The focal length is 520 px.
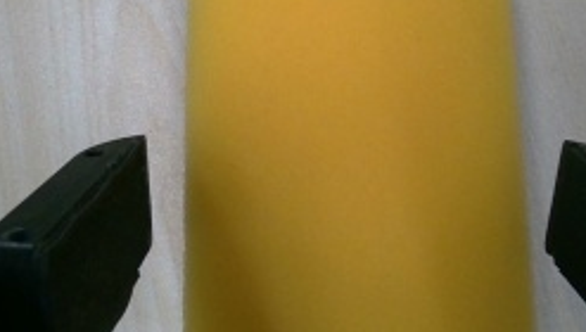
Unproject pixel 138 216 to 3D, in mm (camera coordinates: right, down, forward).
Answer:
(-27, 9, 91)

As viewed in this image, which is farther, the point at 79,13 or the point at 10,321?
the point at 79,13

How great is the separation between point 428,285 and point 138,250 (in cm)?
5.7

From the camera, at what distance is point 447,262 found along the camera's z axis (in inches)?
4.20

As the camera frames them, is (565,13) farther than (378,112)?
Yes

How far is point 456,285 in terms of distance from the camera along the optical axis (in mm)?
107

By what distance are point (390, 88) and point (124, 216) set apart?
0.06 metres

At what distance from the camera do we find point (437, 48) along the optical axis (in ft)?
0.35

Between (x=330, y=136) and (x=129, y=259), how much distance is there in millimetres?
47

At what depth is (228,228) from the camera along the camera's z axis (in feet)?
0.36

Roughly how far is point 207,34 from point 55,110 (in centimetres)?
6.1

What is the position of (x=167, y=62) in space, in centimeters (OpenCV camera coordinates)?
(-3.6, -3.0, 14.6)

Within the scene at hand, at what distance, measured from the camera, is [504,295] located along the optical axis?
10.7cm

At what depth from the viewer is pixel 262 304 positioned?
10.9 centimetres

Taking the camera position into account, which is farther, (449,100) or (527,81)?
(527,81)

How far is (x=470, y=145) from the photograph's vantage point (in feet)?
0.35

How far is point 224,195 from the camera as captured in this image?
0.11 m

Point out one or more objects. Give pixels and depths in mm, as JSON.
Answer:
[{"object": "sponge", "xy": [354, 136], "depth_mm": 108}]
